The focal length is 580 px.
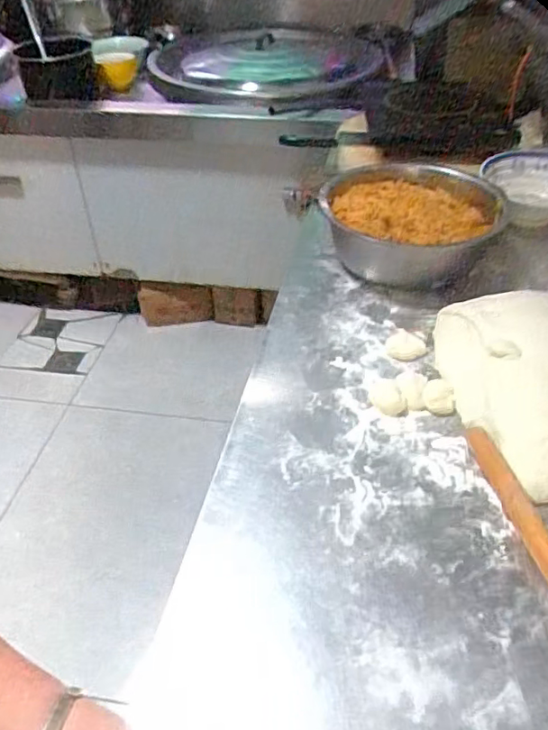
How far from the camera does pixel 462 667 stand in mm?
489

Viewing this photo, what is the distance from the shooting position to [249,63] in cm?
187.0

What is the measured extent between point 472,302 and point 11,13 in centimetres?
248.2

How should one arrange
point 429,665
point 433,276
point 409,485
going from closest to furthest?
point 429,665, point 409,485, point 433,276

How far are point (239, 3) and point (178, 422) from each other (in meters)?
1.890

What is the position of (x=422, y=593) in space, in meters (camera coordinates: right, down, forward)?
(0.138, 0.212, 0.539)

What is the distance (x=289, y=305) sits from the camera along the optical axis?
89.6 centimetres

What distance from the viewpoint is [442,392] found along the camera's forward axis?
2.353 ft

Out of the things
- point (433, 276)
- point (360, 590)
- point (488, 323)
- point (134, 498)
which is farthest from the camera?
point (134, 498)

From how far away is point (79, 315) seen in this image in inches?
88.38

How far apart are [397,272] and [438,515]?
43.1 cm

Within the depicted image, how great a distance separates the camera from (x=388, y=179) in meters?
0.982

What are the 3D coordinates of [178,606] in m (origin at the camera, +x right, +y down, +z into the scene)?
(-0.090, 0.225, 0.542)

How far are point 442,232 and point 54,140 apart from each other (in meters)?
1.362

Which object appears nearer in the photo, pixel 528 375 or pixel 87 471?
pixel 528 375

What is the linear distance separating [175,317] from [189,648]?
1.819 meters

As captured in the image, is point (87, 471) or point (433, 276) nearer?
point (433, 276)

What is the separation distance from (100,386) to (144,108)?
889 millimetres

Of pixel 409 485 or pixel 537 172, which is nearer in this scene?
pixel 409 485

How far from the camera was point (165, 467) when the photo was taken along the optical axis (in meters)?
1.694

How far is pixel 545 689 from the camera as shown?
0.475 metres

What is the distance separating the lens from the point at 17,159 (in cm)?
184.0

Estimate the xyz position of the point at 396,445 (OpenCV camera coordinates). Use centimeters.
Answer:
(14.2, 9.4, 67.3)
